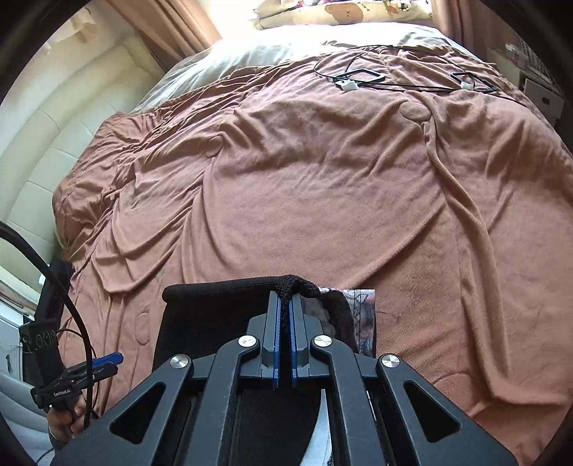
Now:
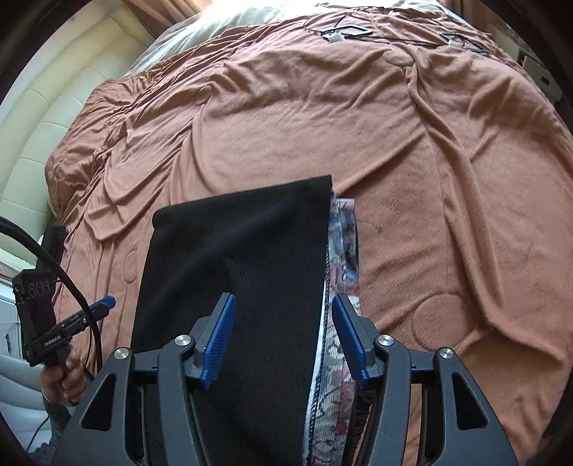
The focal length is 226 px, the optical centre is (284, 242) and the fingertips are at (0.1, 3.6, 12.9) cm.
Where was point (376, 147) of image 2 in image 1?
[397, 223]
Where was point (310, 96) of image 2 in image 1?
[327, 158]
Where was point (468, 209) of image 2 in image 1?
[484, 287]
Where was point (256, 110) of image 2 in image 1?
[271, 172]
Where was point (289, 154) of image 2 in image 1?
[307, 230]
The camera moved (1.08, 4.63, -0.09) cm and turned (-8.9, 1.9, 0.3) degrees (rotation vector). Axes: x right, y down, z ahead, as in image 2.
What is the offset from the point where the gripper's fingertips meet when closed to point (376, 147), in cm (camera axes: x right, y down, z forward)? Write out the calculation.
In image 1: (397, 223)
Lens distortion: too large to triangulate
Estimated depth ≈ 19.6 cm
Right of the camera ≈ 9.2 cm
Down from the camera ≈ -9.5 cm
From the fingertips = (right, down, depth) - fingertips = (9.2, -9.5, 19.6) - (0.1, 3.6, 12.9) = (9.1, -13.1, 6.7) cm
Would the fingertips close on that exact spot? no
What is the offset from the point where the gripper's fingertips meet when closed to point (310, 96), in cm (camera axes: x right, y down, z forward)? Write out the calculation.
In image 1: (327, 158)
Lens distortion: too large to triangulate
Estimated depth ≈ 24.1 cm
Right of the camera ≈ 3.3 cm
Down from the camera ≈ -18.5 cm
From the fingertips = (right, down, depth) - fingertips = (3.3, -18.5, 24.1) - (0.1, 3.6, 12.9) = (3.2, -22.1, 11.2) cm
Would the fingertips close on that exact spot? no
